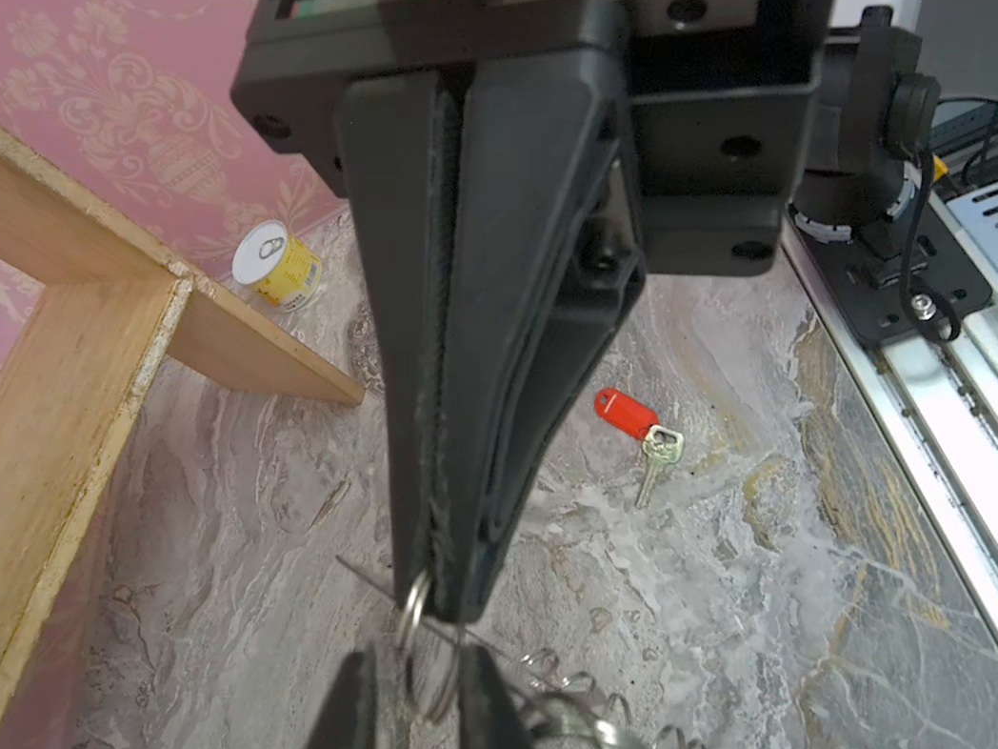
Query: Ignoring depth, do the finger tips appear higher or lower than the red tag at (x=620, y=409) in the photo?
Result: lower
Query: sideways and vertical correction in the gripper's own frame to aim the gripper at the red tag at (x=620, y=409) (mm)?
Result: right: 148 millimetres and down: 173 millimetres
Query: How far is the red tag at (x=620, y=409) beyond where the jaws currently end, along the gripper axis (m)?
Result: 0.31 metres
